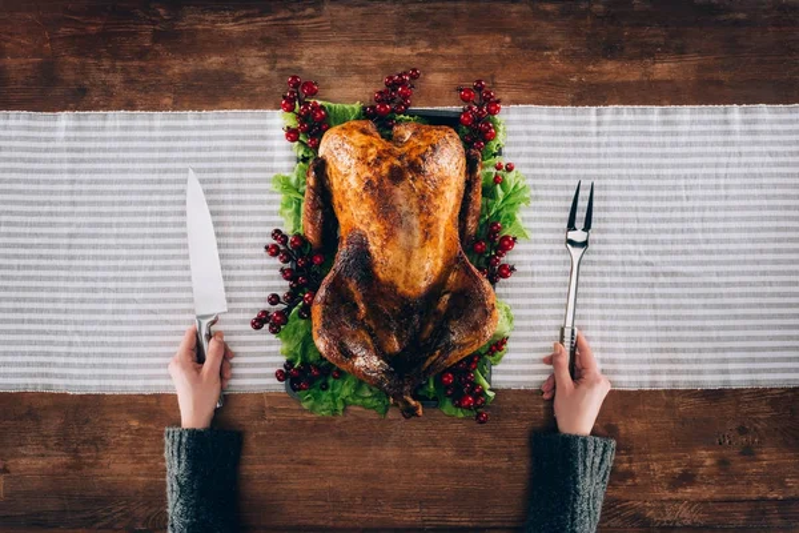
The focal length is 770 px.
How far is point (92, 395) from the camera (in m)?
1.133
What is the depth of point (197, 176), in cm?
112.7
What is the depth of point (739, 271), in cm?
113.5
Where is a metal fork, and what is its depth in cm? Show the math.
Pixel: (575, 253)
Endpoints: (571, 376), (579, 181)
Span in pixels = √((579 - 571)² + (376 - 181)²) = 195 px
Real span ≈ 27.7 cm
Depth = focal length × real span / span in pixels = 770 × 27.7 / 195 = 109.4 cm
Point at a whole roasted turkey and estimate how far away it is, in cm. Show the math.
Pixel: (396, 255)
Endpoints: (393, 129), (409, 415)
Span in pixels = √((409 - 393)² + (415 - 129)²) = 286 px
Real span ≈ 34.0 cm
Depth = focal length × real span / span in pixels = 770 × 34.0 / 286 = 91.5 cm
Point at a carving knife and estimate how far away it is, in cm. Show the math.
Pixel: (203, 267)
Endpoints: (189, 168), (219, 405)
Span in pixels = √((219 - 189)² + (405 - 168)²) = 239 px
Real span ≈ 33.8 cm
Depth = focal length × real span / span in pixels = 770 × 33.8 / 239 = 108.9 cm
